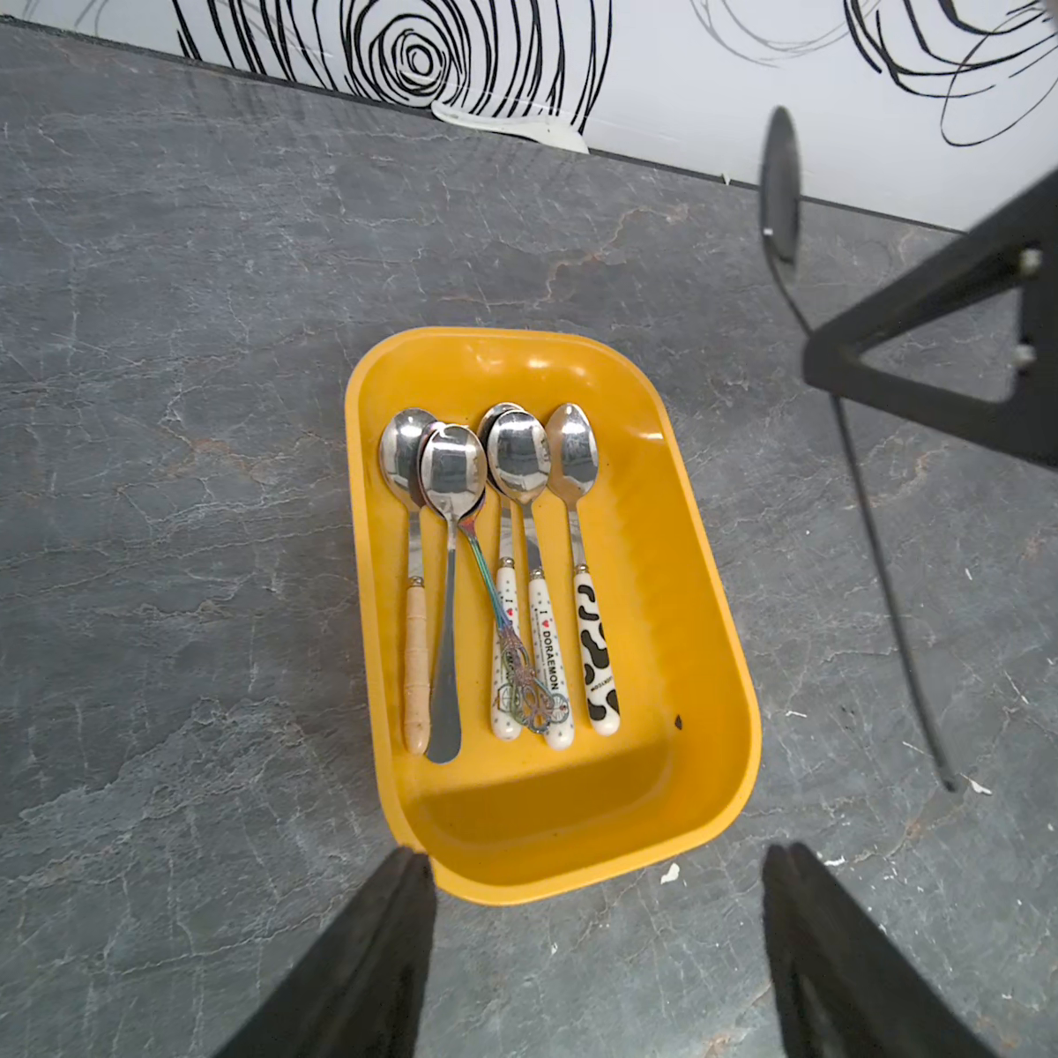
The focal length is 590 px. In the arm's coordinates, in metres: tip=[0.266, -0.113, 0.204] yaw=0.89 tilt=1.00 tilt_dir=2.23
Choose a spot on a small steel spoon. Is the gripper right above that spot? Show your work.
Small steel spoon: at (452, 457)
Going straight down, the gripper lands at: (466, 871)
Error right in the picture: about -0.021 m
Error up in the picture: about 0.185 m
Picture right, in the arm's axes = (cos(yaw), sin(yaw)) = (cos(0.89), sin(0.89)) = (0.629, 0.777)
Picture up, in the arm's axes = (-sin(yaw), cos(yaw)) = (-0.777, 0.629)
Move = error right * picture right + error up * picture up = -0.021 * (0.629, 0.777) + 0.185 * (-0.777, 0.629) = (-0.157, 0.100) m
Target = tip + move = (0.266, -0.113) + (-0.157, 0.100) = (0.109, -0.013) m
Length of the move = sqrt((-0.157)^2 + 0.100^2) = 0.186 m
Lined up (within 0.02 m)? 0.186 >= 0.02, so no
